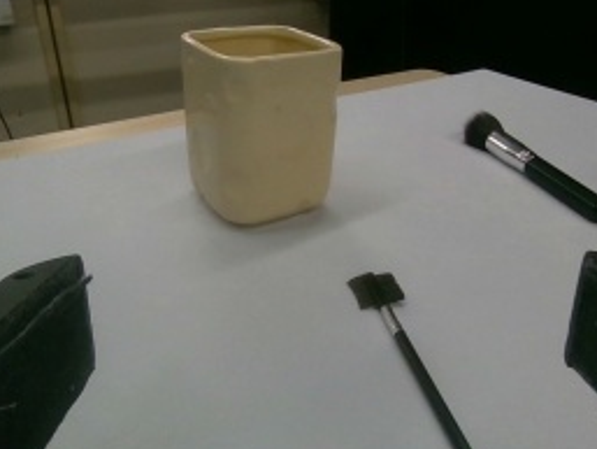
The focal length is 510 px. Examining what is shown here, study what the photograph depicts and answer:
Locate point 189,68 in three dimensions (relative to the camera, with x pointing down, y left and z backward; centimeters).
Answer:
(-9.4, 6.6, -30.6)

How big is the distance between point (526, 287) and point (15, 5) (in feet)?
4.613

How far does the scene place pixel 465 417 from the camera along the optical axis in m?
0.212

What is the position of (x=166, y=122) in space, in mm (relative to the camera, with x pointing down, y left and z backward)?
(-111, 145, -547)

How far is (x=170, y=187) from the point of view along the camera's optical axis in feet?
1.224

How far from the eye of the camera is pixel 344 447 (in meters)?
0.196

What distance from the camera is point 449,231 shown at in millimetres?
340

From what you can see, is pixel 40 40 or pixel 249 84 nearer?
pixel 249 84

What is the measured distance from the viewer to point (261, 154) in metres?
0.299

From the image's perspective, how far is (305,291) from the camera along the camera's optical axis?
277 millimetres

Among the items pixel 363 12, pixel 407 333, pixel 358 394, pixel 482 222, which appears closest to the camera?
pixel 358 394

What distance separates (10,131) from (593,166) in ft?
4.633

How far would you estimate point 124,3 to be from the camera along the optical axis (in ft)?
4.693

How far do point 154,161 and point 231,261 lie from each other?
6.12 inches

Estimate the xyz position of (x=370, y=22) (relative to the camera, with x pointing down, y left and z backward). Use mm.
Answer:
(-583, -206, -1479)

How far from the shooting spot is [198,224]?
331 millimetres

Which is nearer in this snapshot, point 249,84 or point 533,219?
point 249,84

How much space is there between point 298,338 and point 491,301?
112 millimetres

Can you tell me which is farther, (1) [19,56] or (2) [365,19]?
(2) [365,19]

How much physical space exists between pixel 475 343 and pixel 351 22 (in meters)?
1.364

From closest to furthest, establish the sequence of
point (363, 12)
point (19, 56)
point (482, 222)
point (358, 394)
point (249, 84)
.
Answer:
point (358, 394)
point (249, 84)
point (482, 222)
point (19, 56)
point (363, 12)

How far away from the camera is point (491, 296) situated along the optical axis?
283mm

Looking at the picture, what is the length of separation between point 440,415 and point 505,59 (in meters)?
1.219
